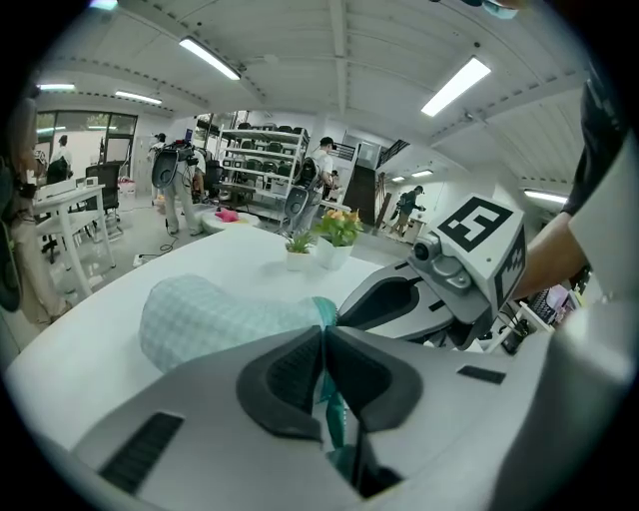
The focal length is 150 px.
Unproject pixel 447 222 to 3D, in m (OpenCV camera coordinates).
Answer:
(0.124, -0.032, 0.120)

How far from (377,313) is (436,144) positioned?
12.353 ft

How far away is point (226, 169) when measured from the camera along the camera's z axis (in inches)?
107.86

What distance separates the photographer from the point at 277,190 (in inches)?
109.73

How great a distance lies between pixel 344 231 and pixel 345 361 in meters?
0.281

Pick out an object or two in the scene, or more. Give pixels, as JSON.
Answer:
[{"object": "people", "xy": [321, 166]}, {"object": "pouch", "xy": [204, 319]}]

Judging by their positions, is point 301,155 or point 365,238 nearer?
point 301,155

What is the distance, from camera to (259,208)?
318.2 cm

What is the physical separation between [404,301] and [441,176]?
538.4cm

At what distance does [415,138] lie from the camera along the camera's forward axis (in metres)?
2.410

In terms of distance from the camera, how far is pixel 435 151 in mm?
2402

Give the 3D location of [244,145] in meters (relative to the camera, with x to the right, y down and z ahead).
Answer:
(-1.652, -2.367, 2.618)

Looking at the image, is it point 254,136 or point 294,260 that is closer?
point 294,260

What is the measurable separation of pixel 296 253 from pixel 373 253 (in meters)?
3.112

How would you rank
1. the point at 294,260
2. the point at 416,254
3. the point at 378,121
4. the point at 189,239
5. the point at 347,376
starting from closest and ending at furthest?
the point at 347,376, the point at 416,254, the point at 294,260, the point at 189,239, the point at 378,121

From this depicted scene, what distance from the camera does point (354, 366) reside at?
7.3cm

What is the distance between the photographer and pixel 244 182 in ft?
10.903

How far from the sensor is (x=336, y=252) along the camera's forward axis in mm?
344
